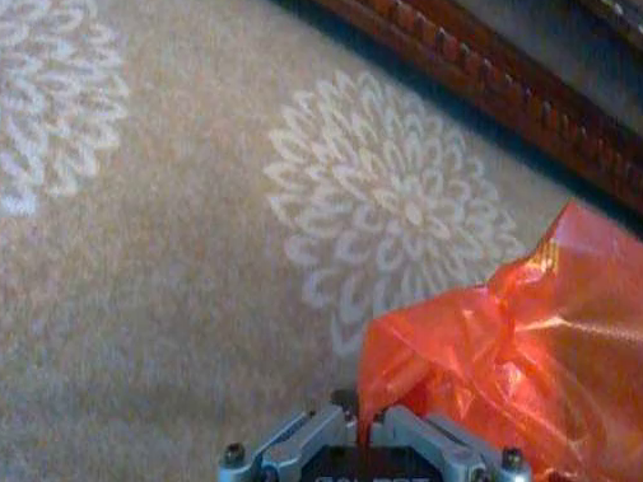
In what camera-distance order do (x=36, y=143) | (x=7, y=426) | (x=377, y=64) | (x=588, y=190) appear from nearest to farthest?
(x=7, y=426)
(x=36, y=143)
(x=377, y=64)
(x=588, y=190)

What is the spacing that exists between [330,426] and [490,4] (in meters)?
0.59

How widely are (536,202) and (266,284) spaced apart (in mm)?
553

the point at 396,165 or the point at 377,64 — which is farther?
the point at 377,64

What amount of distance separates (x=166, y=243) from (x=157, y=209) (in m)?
0.03

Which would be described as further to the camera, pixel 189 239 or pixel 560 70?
pixel 560 70

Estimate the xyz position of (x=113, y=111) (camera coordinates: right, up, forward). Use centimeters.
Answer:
(-23.4, 10.9, 48.1)

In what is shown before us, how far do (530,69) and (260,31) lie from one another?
0.42 meters

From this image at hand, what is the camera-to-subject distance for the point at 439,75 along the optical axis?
644mm

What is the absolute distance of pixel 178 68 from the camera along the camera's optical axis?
0.55 meters

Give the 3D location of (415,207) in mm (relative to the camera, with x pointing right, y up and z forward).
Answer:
(140, 36, 611)

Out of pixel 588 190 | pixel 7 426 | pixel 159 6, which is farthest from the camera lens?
pixel 588 190

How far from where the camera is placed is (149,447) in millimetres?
351

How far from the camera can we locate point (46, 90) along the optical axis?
1.503 feet

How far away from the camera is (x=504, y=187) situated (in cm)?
72.8

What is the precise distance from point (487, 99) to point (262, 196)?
388 mm

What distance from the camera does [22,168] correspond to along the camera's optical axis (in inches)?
16.25

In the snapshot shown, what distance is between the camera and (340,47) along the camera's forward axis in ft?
2.29

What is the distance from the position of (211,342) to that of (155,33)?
330mm

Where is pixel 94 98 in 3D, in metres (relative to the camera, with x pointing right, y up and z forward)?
(-0.253, 0.119, 0.476)

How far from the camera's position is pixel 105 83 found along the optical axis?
49.1 centimetres

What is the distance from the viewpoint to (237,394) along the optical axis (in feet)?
1.30

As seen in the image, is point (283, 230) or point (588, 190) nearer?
point (283, 230)
